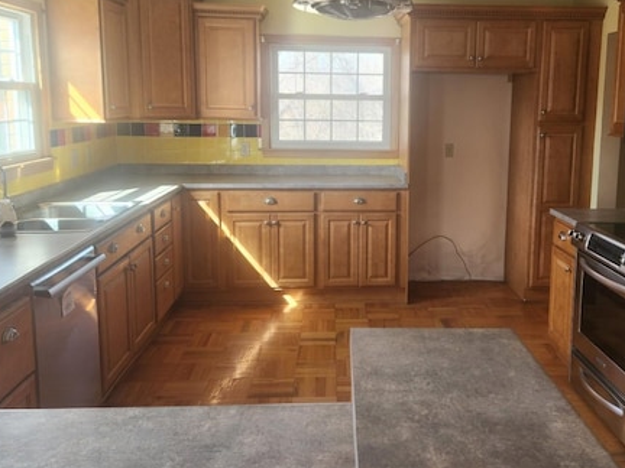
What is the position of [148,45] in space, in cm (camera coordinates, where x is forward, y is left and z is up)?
(392, 107, 124)

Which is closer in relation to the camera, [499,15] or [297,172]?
[499,15]

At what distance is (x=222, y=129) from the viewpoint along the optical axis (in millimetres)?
4458

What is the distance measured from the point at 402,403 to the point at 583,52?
3.55 metres

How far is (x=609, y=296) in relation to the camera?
252 centimetres

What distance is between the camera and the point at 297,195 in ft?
13.3

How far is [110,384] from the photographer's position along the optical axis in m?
2.91

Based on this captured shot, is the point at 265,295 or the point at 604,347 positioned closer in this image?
the point at 604,347

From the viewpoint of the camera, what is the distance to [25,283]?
6.79 ft

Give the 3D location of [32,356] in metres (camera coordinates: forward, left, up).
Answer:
(2.11, 0.93, -0.40)

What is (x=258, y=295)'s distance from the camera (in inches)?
167

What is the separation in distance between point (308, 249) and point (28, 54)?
80.3 inches

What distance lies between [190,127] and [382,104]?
146cm

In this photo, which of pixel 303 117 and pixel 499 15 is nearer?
pixel 499 15

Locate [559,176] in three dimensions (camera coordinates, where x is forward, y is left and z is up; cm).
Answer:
(392, -171, 39)

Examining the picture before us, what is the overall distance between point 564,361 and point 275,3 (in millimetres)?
3106

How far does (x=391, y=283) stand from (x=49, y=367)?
2.43 meters

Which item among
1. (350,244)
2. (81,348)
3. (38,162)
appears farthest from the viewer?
(350,244)

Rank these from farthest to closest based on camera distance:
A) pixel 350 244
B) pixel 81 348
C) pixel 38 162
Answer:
pixel 350 244, pixel 38 162, pixel 81 348

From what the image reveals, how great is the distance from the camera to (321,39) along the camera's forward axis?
14.2 ft

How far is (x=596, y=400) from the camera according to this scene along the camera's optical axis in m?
2.66

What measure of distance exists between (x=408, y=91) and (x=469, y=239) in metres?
1.37

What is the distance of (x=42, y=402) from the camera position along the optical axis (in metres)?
2.20
